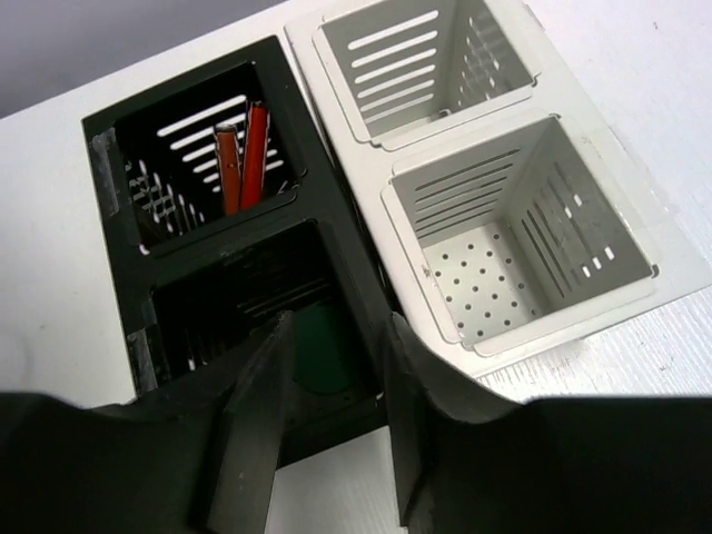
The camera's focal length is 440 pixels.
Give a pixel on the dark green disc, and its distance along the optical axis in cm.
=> (x=324, y=354), 26.2 cm
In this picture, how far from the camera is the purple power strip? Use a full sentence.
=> I don't see the purple power strip anywhere in the frame.
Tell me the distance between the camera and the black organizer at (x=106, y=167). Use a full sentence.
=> Seen from the camera, the black organizer at (x=106, y=167) lies at a depth of 20.3 cm.
